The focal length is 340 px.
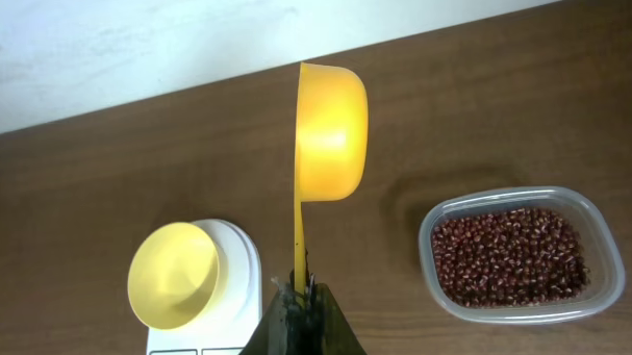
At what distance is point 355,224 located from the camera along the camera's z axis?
437 mm

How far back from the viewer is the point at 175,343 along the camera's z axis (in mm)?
414

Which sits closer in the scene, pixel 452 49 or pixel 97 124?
pixel 452 49

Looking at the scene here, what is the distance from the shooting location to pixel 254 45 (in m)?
0.52

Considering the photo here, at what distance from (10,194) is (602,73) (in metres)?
0.97

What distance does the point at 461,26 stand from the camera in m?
0.51

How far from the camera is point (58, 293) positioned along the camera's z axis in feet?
1.68

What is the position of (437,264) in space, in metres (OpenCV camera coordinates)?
(0.126, 0.090, 0.351)

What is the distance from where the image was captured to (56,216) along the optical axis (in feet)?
1.88

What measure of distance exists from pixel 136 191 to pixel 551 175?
1.938 feet

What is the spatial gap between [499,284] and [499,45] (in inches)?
13.33

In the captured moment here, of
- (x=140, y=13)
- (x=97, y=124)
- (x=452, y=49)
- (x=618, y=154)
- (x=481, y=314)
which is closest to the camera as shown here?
(x=481, y=314)

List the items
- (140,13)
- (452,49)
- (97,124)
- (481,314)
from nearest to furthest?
(481,314) → (140,13) → (452,49) → (97,124)

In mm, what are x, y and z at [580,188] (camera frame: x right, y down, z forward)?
(301, 13, 387)

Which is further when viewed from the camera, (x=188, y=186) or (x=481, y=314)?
(x=188, y=186)

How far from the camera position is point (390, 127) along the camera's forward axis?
0.47m

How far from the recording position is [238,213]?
48.5 cm

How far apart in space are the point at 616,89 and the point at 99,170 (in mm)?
778

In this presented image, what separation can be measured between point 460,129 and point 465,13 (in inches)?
7.25

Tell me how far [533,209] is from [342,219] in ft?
0.70

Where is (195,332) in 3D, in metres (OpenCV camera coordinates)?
(-0.146, 0.188, 0.405)

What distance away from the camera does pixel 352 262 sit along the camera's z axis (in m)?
0.42
